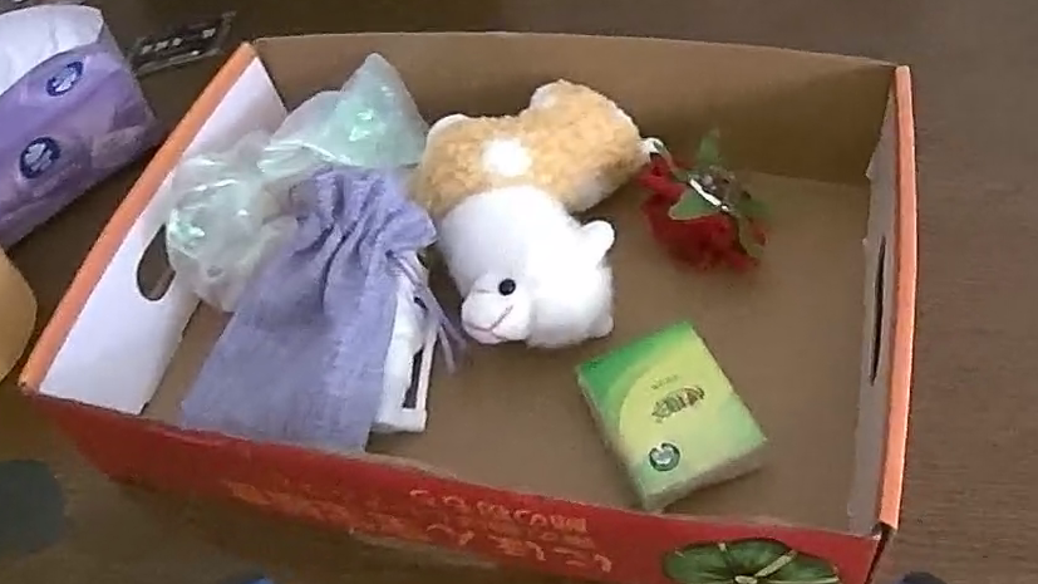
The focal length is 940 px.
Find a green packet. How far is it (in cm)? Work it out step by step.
Pixel: (670, 413)
Endpoints: (609, 447), (730, 381)
Apparent size = √((730 − 609)² + (447 − 381)²) = 138 px
Real size ≈ 5.2 cm
Depth = focal length × real size ÷ apparent size = 940 × 5.2 ÷ 138 = 35.4 cm
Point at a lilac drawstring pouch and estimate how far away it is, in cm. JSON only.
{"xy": [325, 303], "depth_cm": 36.3}
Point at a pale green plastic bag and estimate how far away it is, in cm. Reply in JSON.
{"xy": [286, 160], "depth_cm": 40.5}
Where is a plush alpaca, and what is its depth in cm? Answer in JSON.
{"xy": [534, 231], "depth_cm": 37.0}
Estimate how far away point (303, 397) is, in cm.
35.6
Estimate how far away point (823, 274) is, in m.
0.41
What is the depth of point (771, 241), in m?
0.42
